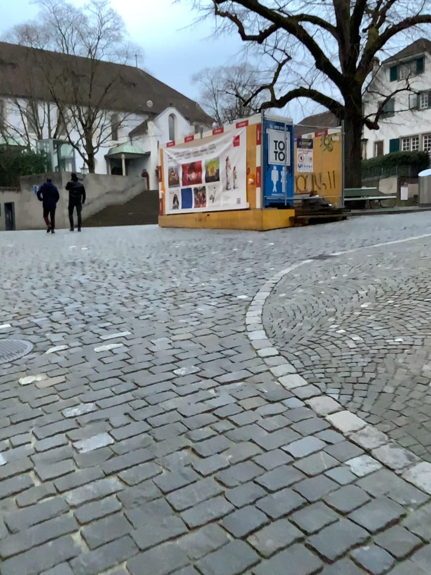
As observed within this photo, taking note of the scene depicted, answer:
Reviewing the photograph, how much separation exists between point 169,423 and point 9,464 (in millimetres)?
816

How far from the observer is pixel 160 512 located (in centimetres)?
204

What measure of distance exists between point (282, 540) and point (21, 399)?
1.92 m

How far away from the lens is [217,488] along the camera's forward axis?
2.19m

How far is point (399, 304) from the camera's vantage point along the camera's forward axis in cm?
469

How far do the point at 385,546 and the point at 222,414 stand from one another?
3.95ft

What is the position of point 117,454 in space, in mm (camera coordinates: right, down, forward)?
(-475, 808, 2479)

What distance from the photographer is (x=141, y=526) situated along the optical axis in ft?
6.42

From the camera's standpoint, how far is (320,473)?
2305 millimetres

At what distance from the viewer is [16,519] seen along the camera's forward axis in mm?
2014

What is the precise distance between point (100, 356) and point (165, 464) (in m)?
1.62

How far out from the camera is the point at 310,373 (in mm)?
3419

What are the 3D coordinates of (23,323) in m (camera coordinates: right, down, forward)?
(-1.78, 0.33, 4.74)

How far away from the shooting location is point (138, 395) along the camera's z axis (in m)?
3.16

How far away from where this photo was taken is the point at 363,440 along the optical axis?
2.56 metres

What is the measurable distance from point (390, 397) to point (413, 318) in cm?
149

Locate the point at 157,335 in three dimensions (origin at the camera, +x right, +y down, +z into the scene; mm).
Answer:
(-491, 408, 4357)

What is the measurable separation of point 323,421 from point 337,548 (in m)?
0.96
